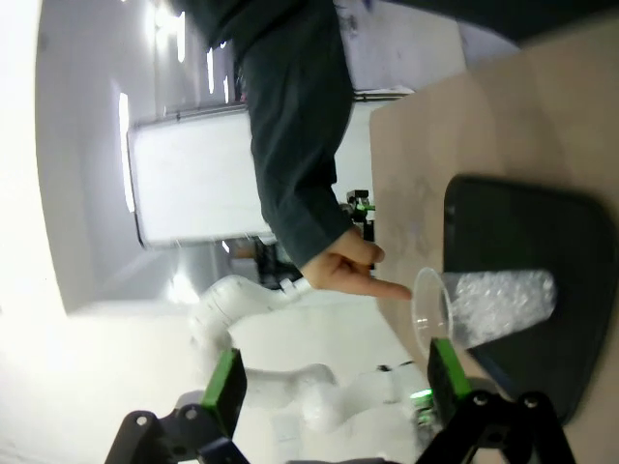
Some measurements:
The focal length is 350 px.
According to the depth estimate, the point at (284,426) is 2.14m from the camera.
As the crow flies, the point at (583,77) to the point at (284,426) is 2.42m.
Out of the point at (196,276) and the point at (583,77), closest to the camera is the point at (583,77).
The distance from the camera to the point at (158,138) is 2.24m.
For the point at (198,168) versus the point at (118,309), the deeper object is the point at (198,168).
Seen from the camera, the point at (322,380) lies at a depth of 0.91m.
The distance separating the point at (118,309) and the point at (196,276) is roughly 3.19m.
